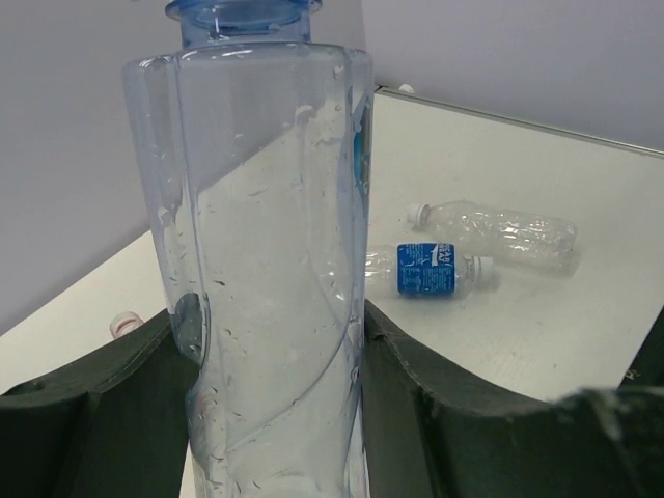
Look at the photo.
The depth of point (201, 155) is 3.1 inches.
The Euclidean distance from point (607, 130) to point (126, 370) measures 36.0 inches.
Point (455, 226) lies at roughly 25.9 inches from the camera.
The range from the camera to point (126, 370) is 3.2 inches.
